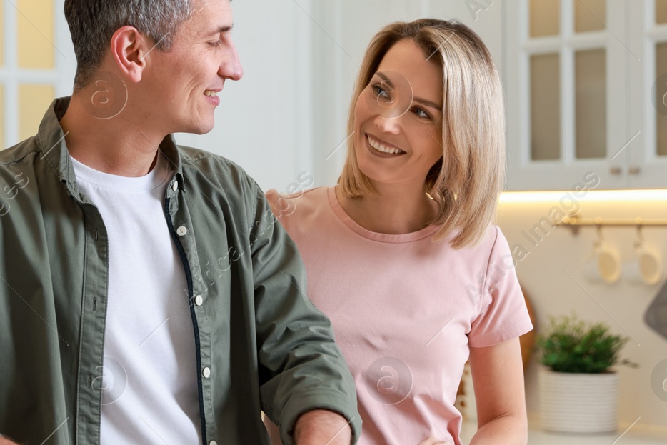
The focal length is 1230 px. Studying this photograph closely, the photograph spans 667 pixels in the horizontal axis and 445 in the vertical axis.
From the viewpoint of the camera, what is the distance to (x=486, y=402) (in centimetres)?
194

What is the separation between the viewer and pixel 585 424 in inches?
123

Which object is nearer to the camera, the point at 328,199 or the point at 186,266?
the point at 186,266

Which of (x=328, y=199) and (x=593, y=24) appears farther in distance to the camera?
(x=593, y=24)

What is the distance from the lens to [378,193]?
1926 millimetres

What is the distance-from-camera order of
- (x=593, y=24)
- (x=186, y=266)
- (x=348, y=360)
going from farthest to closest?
(x=593, y=24)
(x=348, y=360)
(x=186, y=266)

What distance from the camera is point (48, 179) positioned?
148 centimetres

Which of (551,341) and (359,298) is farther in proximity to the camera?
(551,341)

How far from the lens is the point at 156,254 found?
4.98 ft

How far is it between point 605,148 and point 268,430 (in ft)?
4.85

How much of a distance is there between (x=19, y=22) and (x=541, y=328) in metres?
1.62

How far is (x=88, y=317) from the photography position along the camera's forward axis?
1434mm

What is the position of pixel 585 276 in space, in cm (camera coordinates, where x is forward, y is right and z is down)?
(336, 67, 14)

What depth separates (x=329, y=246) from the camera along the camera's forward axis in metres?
1.89

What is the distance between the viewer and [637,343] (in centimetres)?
327

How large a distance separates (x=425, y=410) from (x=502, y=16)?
1.56 metres

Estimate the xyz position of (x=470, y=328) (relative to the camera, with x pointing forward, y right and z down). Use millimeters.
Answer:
(1918, 211, 164)

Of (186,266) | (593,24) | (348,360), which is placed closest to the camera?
(186,266)

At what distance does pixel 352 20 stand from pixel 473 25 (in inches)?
15.9

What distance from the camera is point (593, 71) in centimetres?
299

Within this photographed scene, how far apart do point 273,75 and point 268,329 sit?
194 cm

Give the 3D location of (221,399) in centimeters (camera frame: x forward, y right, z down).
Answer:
(151, -14, 22)

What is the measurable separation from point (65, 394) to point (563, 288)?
220cm
